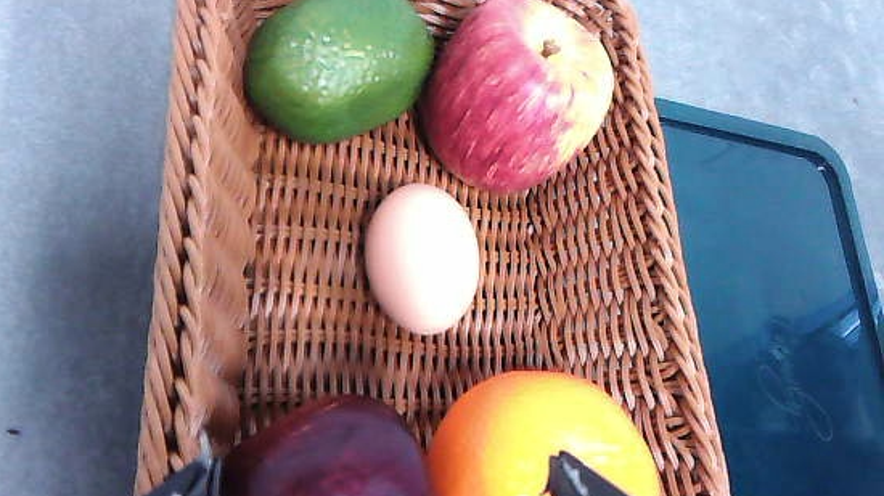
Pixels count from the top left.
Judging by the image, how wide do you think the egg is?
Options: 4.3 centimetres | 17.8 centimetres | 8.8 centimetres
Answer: 4.3 centimetres
